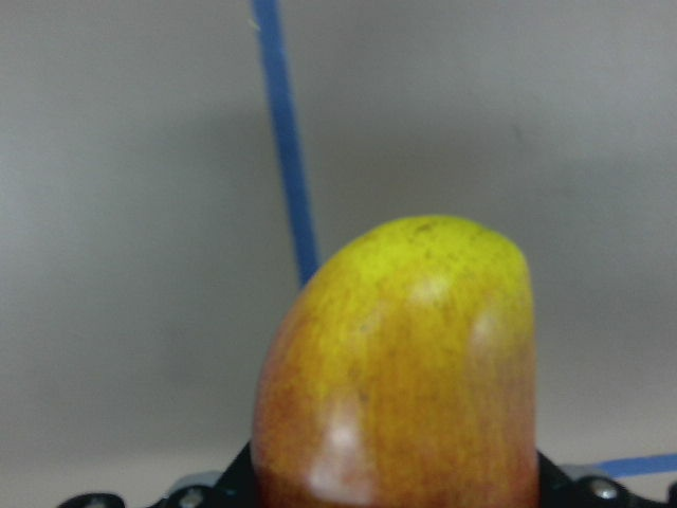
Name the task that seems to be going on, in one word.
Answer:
Grasping
Tell me how far into the scene the point at (61, 204) sits, measured from the camera. (in cm) Number only.
Answer:
22.9
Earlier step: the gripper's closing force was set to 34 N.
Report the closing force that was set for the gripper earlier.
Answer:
The gripper's closing force was set to 34 N.
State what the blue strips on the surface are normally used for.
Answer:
Strips like these are normally used to mark out lines or areas on a surface.
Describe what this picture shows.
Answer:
A yellow and reddish fruit that looks like a mango is seen close up at the gripper, above a plain greyish surface marked with blue lines.
Depth of the point at (263, 424) from the viewer? (in cm) Number only.
Answer:
11.9
From this vantage point, how far off is the mango near (401, 370)? (in cm) Number only.
Answer:
10.9
